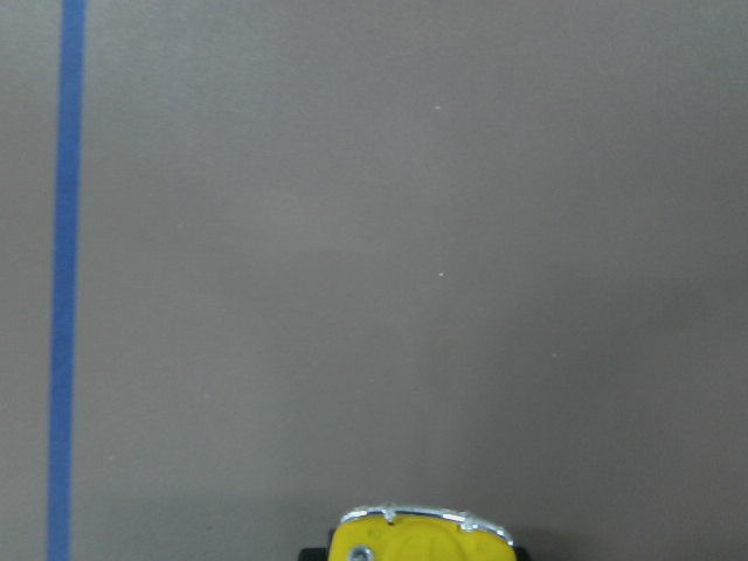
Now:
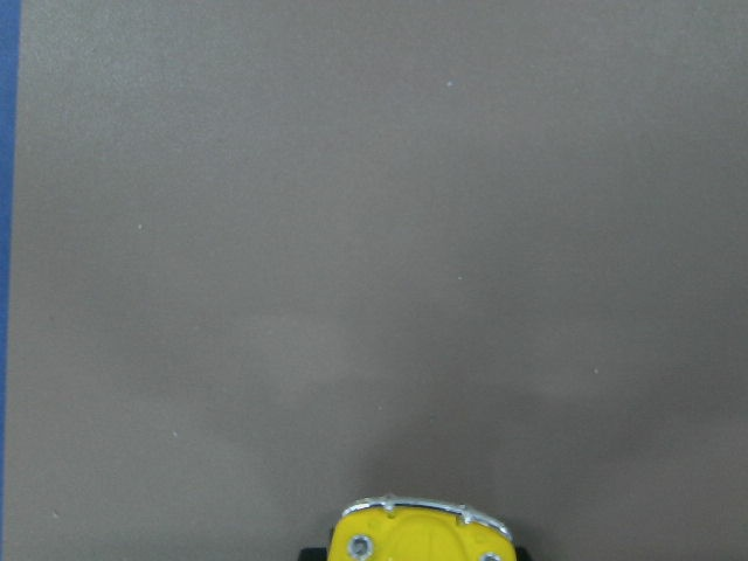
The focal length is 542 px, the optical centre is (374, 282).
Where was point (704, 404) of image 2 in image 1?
[648, 388]
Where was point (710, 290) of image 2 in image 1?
[658, 291]
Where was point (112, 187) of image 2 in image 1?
[156, 193]
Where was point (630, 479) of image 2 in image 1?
[581, 448]
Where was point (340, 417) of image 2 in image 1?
[339, 387]
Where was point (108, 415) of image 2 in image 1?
[153, 379]
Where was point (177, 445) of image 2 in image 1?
[207, 405]
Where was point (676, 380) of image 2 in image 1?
[624, 367]
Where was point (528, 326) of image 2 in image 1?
[498, 317]
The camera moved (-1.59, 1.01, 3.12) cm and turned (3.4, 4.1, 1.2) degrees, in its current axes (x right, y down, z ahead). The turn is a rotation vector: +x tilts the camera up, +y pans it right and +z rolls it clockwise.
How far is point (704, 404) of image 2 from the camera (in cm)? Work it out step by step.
Same point in image 1: (648, 388)
Lens distortion: small
With the camera's turn undone = (648, 388) rotated by (-3.4, -4.1, -1.2) degrees = (606, 412)
Shift in x = 606 − 704 = -98 px
Pixels from centre = 606 − 374 = 232 px
Depth = (focal length × move right − pixels from centre × move ahead) / shift = (542 × (-1.59) − 232 × 3.12) / (-98) = (-861.78 − 723.84) / (-98) = -1585.62 / (-98) = 16.2 cm
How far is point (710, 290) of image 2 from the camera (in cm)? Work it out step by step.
Same point in image 1: (658, 291)
Lens distortion: small
With the camera's turn undone = (658, 291) rotated by (-3.4, -4.1, -1.2) degrees = (611, 317)
Shift in x = 611 − 710 = -99 px
Pixels from centre = 611 − 374 = 237 px
Depth = (focal length × move right − pixels from centre × move ahead) / shift = (542 × (-1.59) − 237 × 3.12) / (-99) = (-861.78 − 739.44) / (-99) = -1601.22 / (-99) = 16.2 cm
